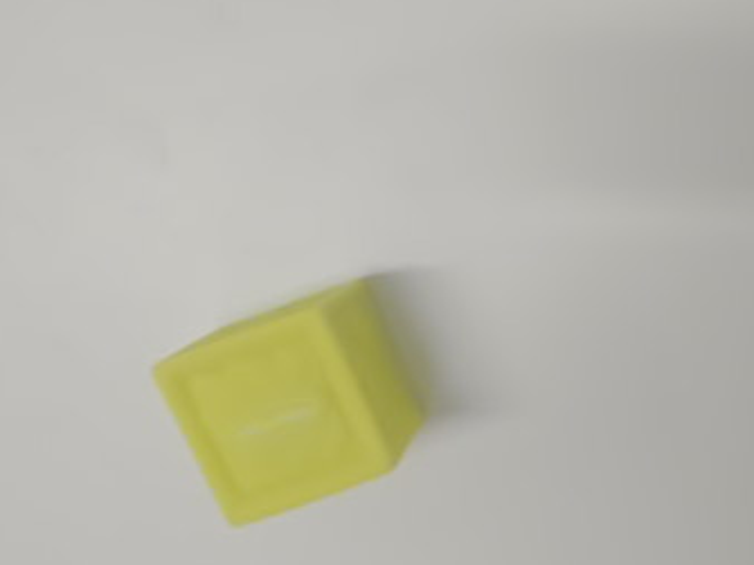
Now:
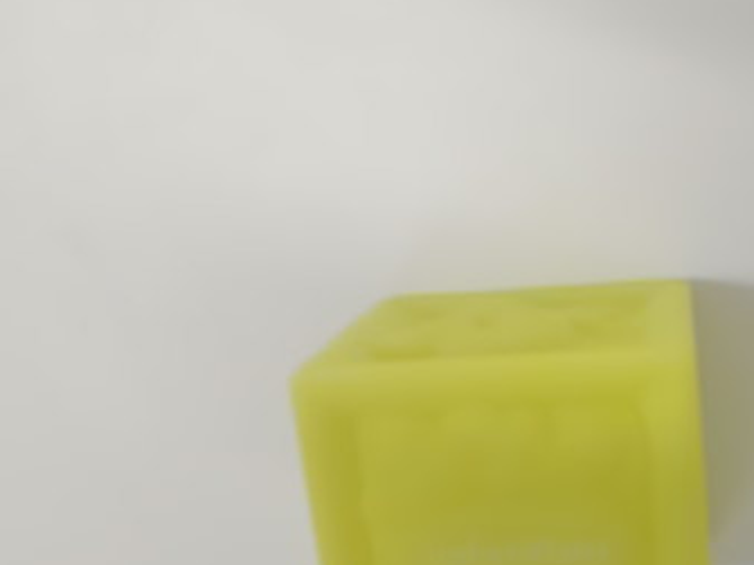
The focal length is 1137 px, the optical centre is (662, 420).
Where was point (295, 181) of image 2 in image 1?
[153, 282]
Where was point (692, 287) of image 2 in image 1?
[363, 280]
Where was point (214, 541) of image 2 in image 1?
[172, 477]
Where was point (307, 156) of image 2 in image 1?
[155, 268]
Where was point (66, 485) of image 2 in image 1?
[90, 467]
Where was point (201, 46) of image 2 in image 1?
[89, 230]
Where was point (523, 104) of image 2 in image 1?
[249, 213]
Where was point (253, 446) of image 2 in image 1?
[175, 422]
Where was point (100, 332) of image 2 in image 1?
[83, 384]
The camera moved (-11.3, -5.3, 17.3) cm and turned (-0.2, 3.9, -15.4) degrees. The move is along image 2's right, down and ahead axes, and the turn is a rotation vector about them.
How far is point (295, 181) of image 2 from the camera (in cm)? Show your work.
Match in image 1: (153, 282)
Lens distortion: small
Without the rotation = (153, 282) rotated by (0.2, -3.9, 15.4) degrees = (116, 128)
Shift in x = 116 - 295 = -179 px
Pixels from centre = 116 - 662 = -546 px
Depth = (focal length * move right - pixels from centre * move ahead) / shift = (1137 * (-11.3) - (-546) * 17.3) / (-179) = (-12848.1 - (-9445.8)) / (-179) = -3402.3 / (-179) = 19.0 cm
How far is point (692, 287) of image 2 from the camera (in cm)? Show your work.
Match in image 1: (363, 280)
Lens distortion: small
Without the rotation = (363, 280) rotated by (0.2, -3.9, 15.4) degrees = (329, 187)
Shift in x = 329 - 692 = -363 px
Pixels from centre = 329 - 662 = -333 px
Depth = (focal length * move right - pixels from centre * move ahead) / shift = (1137 * (-11.3) - (-333) * 17.3) / (-363) = (-12848.1 - (-5760.9)) / (-363) = -7087.2 / (-363) = 19.5 cm
